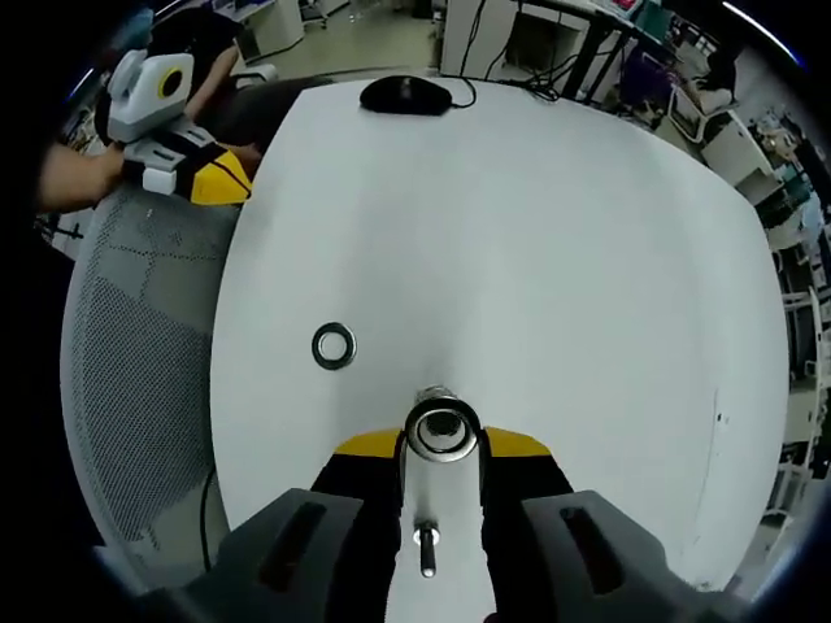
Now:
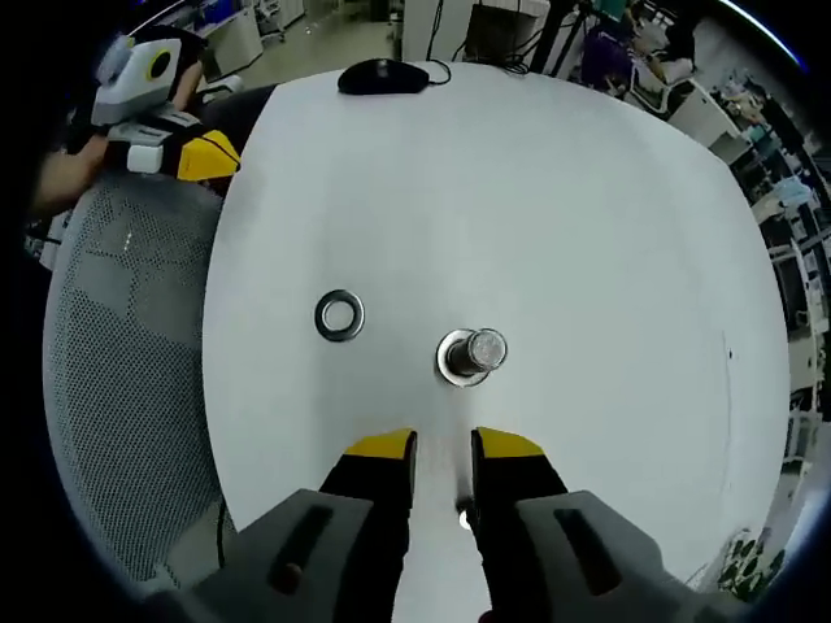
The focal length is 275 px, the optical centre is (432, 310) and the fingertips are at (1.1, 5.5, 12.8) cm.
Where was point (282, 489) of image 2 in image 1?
[277, 480]
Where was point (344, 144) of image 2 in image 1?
[359, 169]
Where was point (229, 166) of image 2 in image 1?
[240, 194]
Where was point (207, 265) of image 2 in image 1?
[221, 272]
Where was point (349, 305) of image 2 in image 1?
[343, 337]
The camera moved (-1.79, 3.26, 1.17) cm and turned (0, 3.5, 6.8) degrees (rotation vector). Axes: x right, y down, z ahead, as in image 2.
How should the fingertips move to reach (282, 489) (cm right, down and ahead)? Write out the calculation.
Same point in image 1: (277, 480)
Lens distortion: too large to triangulate
Depth by eye ≈ 14.9 cm
Right of the camera ≈ -11.2 cm
Down from the camera ≈ 13.4 cm
Offset = (right, down, depth) - fingertips = (-11.2, 13.4, 14.9) - (1.1, 5.5, 12.8) = (-12.3, 7.9, 2.1) cm
Between the fingers? no
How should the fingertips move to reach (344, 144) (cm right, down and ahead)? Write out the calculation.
Same point in image 1: (359, 169)
Lens distortion: too large to triangulate
Depth by eye ≈ 22.7 cm
Right of the camera ≈ -8.7 cm
Down from the camera ≈ -16.5 cm
Offset = (right, down, depth) - fingertips = (-8.7, -16.5, 22.7) - (1.1, 5.5, 12.8) = (-9.8, -22.0, 9.9) cm
Between the fingers? no
